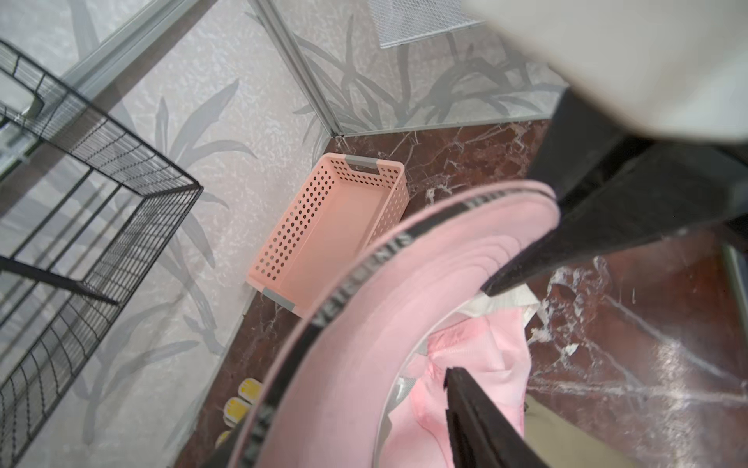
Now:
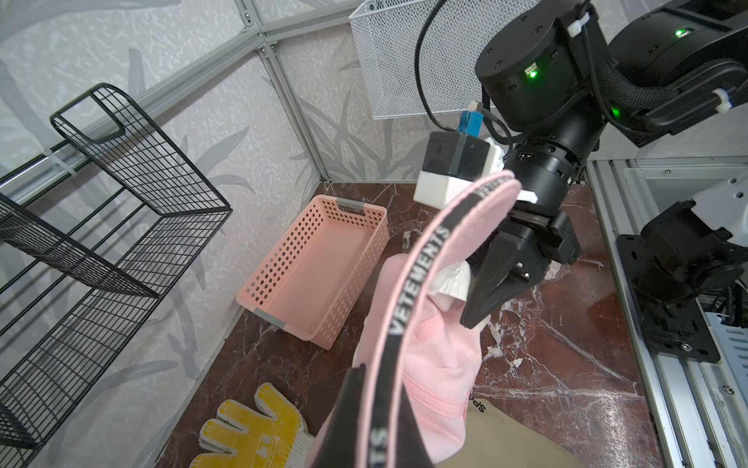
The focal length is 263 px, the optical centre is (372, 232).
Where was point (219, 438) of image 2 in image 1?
[240, 416]
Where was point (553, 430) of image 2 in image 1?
[618, 437]
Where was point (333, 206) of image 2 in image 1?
[343, 165]
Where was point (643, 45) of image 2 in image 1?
moved
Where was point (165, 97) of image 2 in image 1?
[122, 51]
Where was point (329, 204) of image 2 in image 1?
[338, 164]
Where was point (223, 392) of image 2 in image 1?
[244, 370]
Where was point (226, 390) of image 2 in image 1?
[247, 368]
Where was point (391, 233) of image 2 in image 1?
[411, 192]
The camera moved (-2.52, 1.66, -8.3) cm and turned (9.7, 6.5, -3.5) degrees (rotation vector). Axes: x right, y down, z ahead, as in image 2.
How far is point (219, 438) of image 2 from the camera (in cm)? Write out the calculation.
Match in image 1: (240, 416)
Lens distortion: small, but non-square pixels can throw off triangulation
Depth by eye ≈ 43.0 cm
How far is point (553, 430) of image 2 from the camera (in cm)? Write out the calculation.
Match in image 1: (618, 437)
Lens distortion: small, but non-square pixels can throw off triangulation
Depth by eye ≈ 34.8 cm
